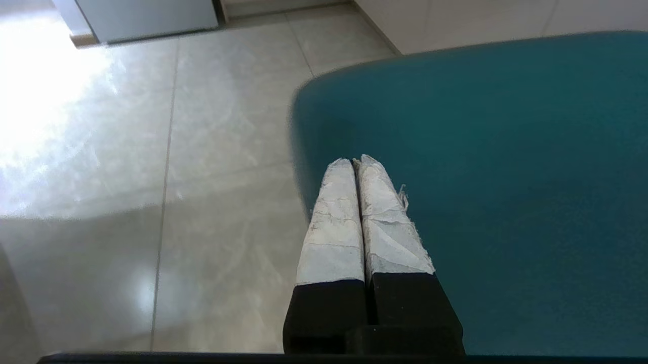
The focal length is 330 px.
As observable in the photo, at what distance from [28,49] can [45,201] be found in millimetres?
1204

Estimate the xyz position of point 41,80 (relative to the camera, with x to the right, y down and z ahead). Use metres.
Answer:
(-1.292, -0.484, 1.479)

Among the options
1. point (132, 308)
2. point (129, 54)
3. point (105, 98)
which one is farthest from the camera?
point (129, 54)

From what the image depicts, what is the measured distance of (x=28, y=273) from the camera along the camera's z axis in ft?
2.785

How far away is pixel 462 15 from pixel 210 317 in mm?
1030

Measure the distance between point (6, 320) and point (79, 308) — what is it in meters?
0.160

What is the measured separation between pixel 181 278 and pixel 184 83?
0.945 meters

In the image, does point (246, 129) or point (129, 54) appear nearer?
point (246, 129)

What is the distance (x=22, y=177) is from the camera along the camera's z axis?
1075mm

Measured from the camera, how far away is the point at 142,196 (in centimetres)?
101.2

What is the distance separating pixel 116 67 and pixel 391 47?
4.217 ft

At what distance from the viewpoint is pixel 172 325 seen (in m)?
0.759

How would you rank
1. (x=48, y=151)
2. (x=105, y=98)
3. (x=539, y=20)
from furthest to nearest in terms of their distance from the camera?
1. (x=105, y=98)
2. (x=48, y=151)
3. (x=539, y=20)

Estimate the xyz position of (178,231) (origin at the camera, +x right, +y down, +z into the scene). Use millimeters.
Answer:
(-415, 127, 928)

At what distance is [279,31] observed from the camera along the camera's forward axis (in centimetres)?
173.9

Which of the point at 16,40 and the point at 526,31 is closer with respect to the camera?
the point at 526,31

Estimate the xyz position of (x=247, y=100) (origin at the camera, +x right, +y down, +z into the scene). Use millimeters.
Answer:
(-316, -348, 1336)

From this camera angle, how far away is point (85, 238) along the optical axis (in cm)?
91.6

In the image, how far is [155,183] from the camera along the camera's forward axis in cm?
104.9

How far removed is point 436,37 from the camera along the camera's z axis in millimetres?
1063

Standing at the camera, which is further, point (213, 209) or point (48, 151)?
point (48, 151)

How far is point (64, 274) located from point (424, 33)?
51.13 inches

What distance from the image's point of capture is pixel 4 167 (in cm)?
110.9
